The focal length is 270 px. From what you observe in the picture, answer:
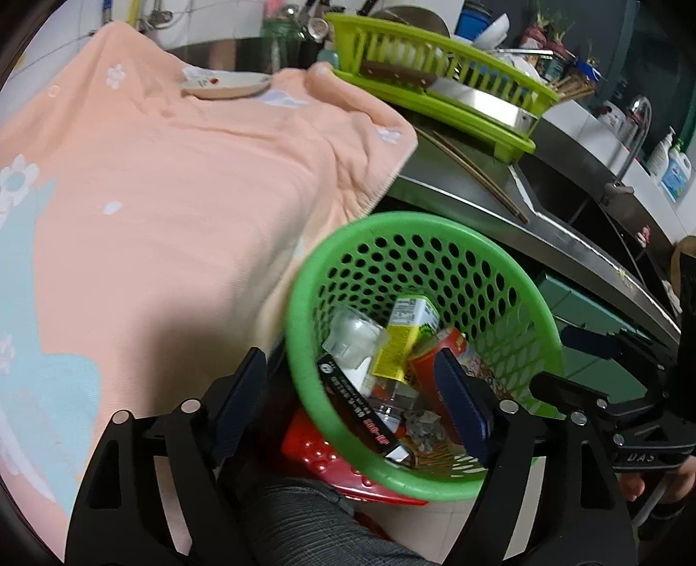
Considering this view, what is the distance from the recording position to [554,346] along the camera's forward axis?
0.691 ft

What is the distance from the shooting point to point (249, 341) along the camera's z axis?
0.615 ft

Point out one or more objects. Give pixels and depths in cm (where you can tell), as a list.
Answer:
- green perforated basket [531, 301]: 24.9 cm
- clear plastic cup [353, 338]
- black box [357, 409]: 20.9 cm
- small plate [226, 85]
- red snack cup [426, 371]: 22.0 cm
- red stool [322, 453]: 33.2 cm

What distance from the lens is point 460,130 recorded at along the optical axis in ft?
1.460

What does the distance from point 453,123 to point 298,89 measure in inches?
11.69

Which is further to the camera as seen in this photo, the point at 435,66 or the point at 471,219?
the point at 435,66

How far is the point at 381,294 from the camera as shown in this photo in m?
0.347

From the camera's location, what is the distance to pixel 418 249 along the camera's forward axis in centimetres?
30.0

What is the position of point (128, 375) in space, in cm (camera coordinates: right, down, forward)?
(-11.6, 5.0, 9.8)

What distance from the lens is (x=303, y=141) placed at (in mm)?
237

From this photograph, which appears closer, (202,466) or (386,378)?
(202,466)

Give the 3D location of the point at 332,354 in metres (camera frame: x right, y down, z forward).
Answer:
(-0.018, 0.075, 0.268)

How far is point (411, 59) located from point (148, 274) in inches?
17.95

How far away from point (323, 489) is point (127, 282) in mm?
258

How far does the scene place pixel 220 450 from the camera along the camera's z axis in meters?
0.061

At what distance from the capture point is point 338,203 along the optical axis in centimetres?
28.3

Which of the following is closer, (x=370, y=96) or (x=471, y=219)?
(x=471, y=219)

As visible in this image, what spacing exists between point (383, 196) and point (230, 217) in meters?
0.184
